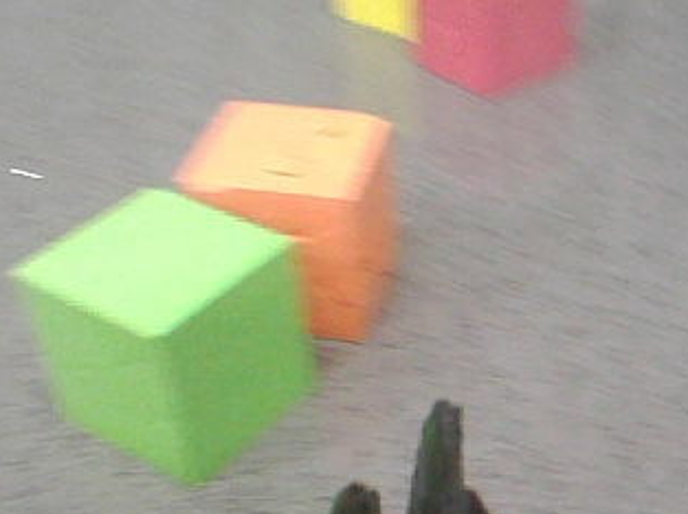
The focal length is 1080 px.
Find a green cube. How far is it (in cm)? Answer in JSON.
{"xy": [165, 308], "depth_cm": 31.1}
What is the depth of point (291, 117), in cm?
40.0
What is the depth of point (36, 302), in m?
0.33
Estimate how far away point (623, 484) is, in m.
0.34
